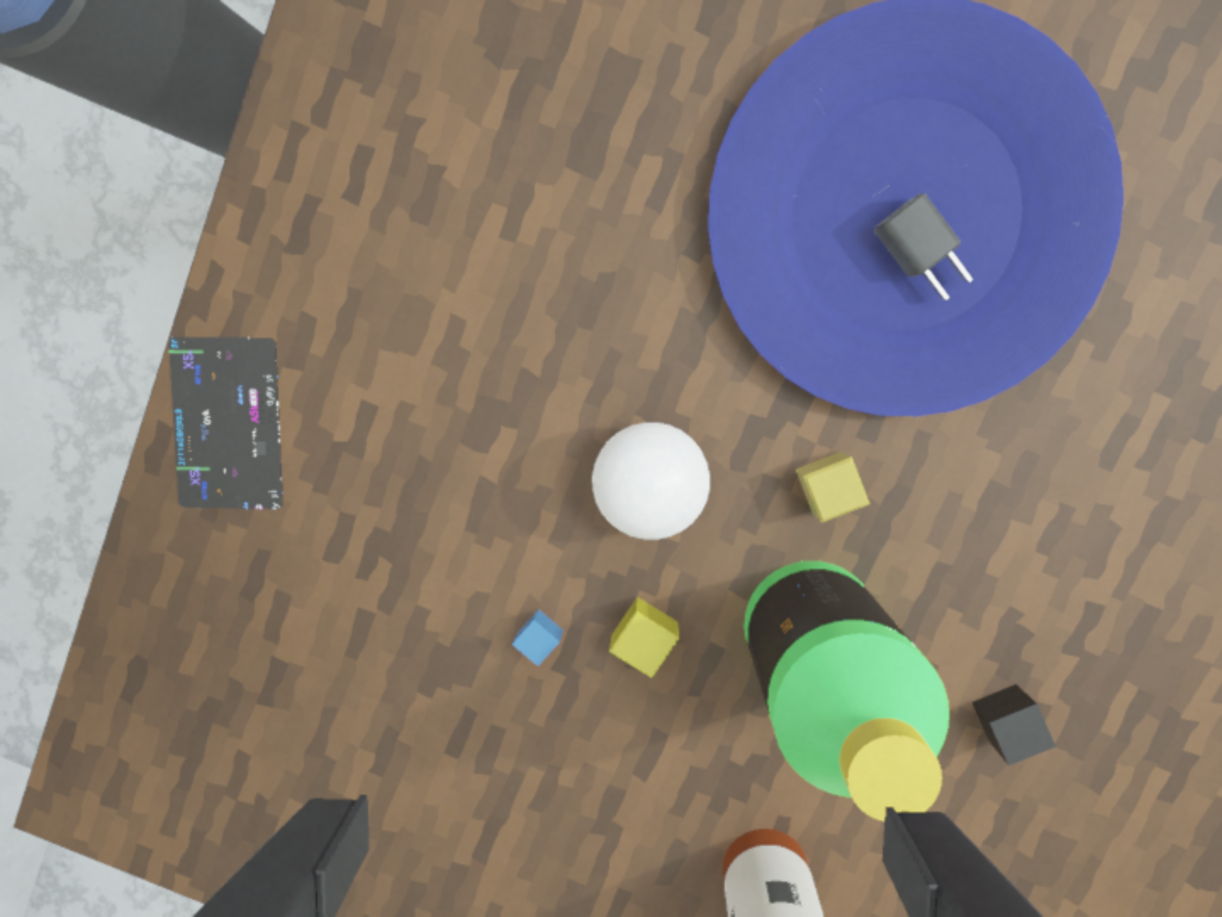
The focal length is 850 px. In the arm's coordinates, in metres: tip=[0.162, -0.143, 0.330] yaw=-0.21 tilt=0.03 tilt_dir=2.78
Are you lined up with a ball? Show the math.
Ball: at (650, 481)
Where the gripper would land: (644, 491)
Gap right in the picture ≈ 0.003 m
Gap up in the picture ≈ 0.004 m
Picture right, in the arm's axes = (cos(yaw), sin(yaw)) = (cos(-0.21), sin(-0.21)) = (0.978, -0.208)
Picture up, in the arm's axes = (-sin(yaw), cos(yaw)) = (0.208, 0.978)
Move = gap right × picture right + gap up × picture up = 0.003 × (0.978, -0.208) + 0.004 × (0.208, 0.978) = (0.004, 0.003) m
Goal = tip + move = (0.162, -0.143) + (0.004, 0.003) = (0.166, -0.140) m
Distance to move = √(0.004² + 0.003²) = 0.005 m
Lined up (within 0.02 m)? 0.005 < 0.02, so yes
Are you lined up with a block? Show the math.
Block: at (832, 486)
Where the gripper would land: (644, 491)
Gap right in the picture ≈ 0.087 m
Gap up in the picture ≈ -0.002 m
Picture right, in the arm's axes = (cos(yaw), sin(yaw)) = (cos(-0.21), sin(-0.21)) = (0.978, -0.208)
Picture up, in the arm's axes = (-sin(yaw), cos(yaw)) = (0.208, 0.978)
Move = gap right × picture right + gap up × picture up = 0.087 × (0.978, -0.208) + (-0.002) × (0.208, 0.978) = (0.085, -0.020) m
Goal = tip + move = (0.162, -0.143) + (0.085, -0.020) = (0.247, -0.163) m
Distance to move = √(0.085² + (-0.020)²) = 0.087 m
Lined up (within 0.02 m)? 0.087 ≥ 0.02, so no
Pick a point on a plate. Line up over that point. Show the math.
Plate: at (885, 145)
Where the gripper would land: (644, 491)
Gap right in the picture ≈ 0.107 m
Gap up in the picture ≈ 0.154 m
Picture right, in the arm's axes = (cos(yaw), sin(yaw)) = (cos(-0.21), sin(-0.21)) = (0.978, -0.208)
Picture up, in the arm's axes = (-sin(yaw), cos(yaw)) = (0.208, 0.978)
Move = gap right × picture right + gap up × picture up = 0.107 × (0.978, -0.208) + 0.154 × (0.208, 0.978) = (0.137, 0.128) m
Goal = tip + move = (0.162, -0.143) + (0.137, 0.128) = (0.299, -0.015) m
Distance to move = √(0.137² + 0.128²) = 0.187 m
Lined up before the move (within 0.02 m)? 0.187 ≥ 0.02, so no
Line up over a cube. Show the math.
Cube: at (644, 637)
Where the gripper would land: (644, 491)
Gap right in the picture ≈ 0.001 m
Gap up in the picture ≈ -0.076 m
Picture right, in the arm's axes = (cos(yaw), sin(yaw)) = (cos(-0.21), sin(-0.21)) = (0.978, -0.208)
Picture up, in the arm's axes = (-sin(yaw), cos(yaw)) = (0.208, 0.978)
Move = gap right × picture right + gap up × picture up = 0.001 × (0.978, -0.208) + (-0.076) × (0.208, 0.978) = (-0.015, -0.075) m
Goal = tip + move = (0.162, -0.143) + (-0.015, -0.075) = (0.147, -0.218) m
Distance to move = √((-0.015)² + (-0.075)²) = 0.076 m
Lined up before the move (within 0.02 m)? 0.076 ≥ 0.02, so no
